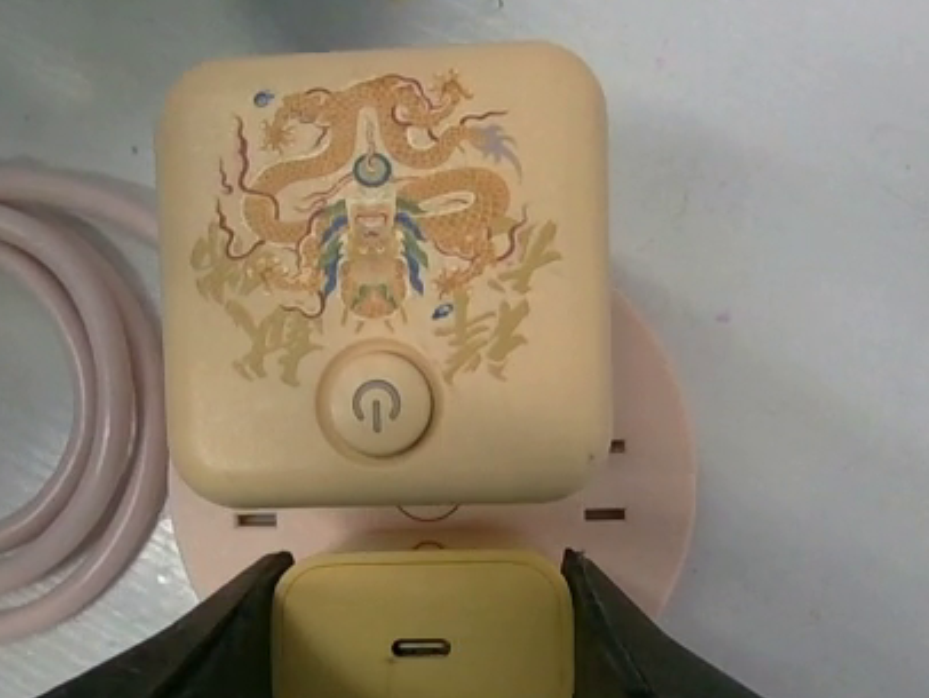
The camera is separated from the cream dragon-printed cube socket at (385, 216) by 4.1 inches.
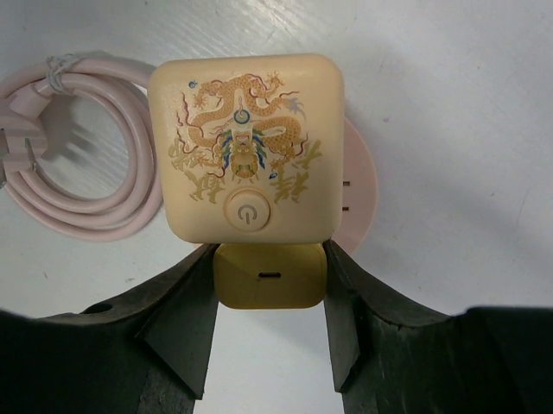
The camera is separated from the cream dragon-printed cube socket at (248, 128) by 3.8 inches.
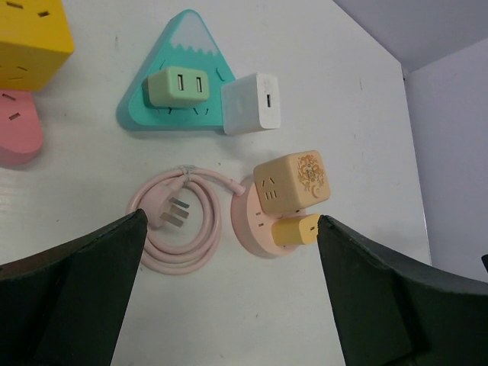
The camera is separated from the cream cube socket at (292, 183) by 11.7 inches.
